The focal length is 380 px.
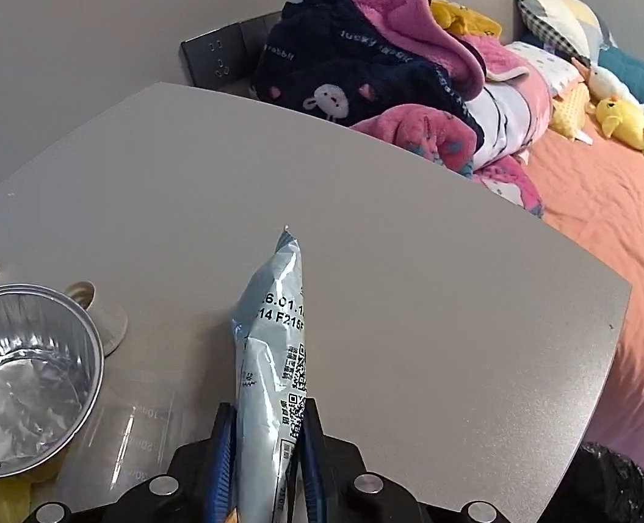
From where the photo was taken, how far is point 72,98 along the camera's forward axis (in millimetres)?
323

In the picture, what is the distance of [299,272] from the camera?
120mm

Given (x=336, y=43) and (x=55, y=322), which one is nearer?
(x=55, y=322)

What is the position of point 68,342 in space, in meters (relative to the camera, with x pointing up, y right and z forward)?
(-0.028, -0.097, 0.118)

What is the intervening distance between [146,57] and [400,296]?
0.41 meters

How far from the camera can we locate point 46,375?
0.12 metres

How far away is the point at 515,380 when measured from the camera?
12.9 cm

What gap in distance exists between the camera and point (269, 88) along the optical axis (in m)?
0.43

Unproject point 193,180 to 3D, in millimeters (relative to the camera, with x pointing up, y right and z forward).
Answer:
(54, -81, 229)

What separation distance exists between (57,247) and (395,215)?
0.21m

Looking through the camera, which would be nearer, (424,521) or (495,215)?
(424,521)

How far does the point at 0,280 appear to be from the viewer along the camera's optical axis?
0.19 m

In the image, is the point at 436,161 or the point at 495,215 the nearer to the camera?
the point at 495,215

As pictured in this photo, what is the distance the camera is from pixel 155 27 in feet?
1.16

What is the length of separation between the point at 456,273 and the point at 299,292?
8.5 cm

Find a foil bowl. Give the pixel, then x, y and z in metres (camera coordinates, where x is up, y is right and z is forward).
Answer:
(4, 381), at (-0.045, -0.130, 0.108)

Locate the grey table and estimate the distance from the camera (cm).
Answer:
[389, 252], 17.5 cm

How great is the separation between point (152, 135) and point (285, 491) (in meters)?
0.30

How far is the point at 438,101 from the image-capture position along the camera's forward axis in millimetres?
340
